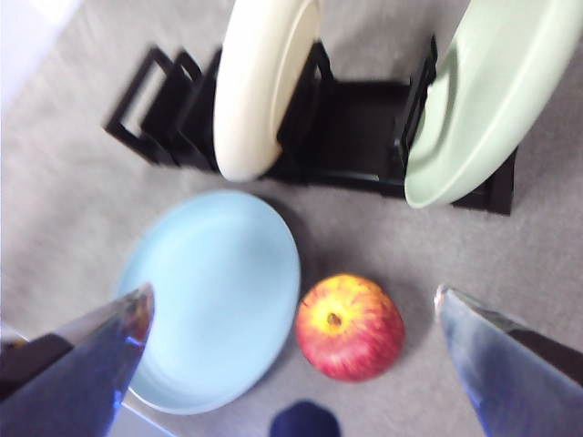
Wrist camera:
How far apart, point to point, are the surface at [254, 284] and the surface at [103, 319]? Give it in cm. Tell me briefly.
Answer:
Roughly 29.9 centimetres.
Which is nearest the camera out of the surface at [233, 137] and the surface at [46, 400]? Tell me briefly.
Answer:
The surface at [46, 400].
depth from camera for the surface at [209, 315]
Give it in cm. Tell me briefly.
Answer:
It's 38.8 centimetres away.
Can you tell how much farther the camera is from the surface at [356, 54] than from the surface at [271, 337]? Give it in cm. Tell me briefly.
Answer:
The surface at [356, 54] is farther by 9.9 centimetres.
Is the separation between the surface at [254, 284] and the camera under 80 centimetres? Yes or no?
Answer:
yes
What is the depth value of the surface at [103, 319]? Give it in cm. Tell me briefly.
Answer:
The depth is 8.4 centimetres.
